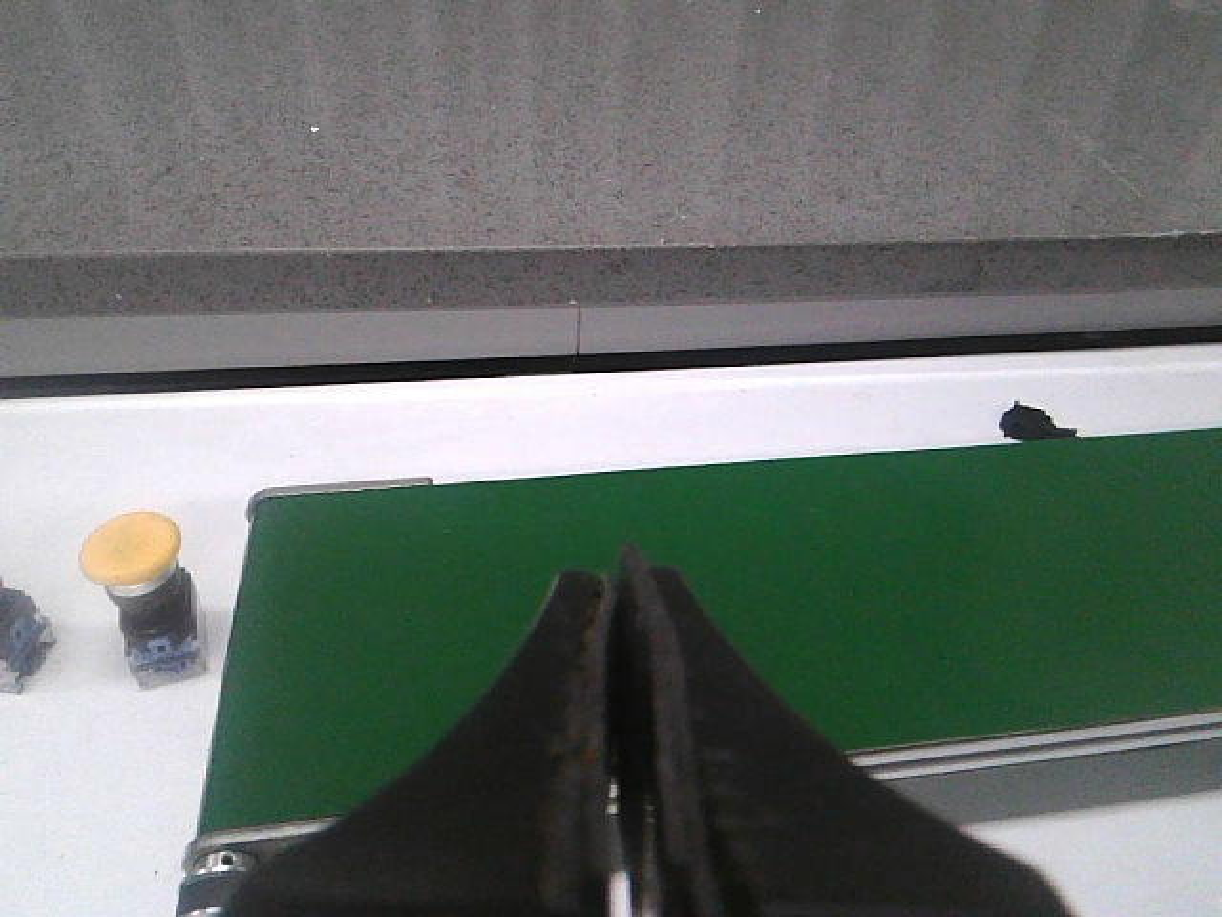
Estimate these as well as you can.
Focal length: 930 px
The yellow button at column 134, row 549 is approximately 1.4 inches in width.
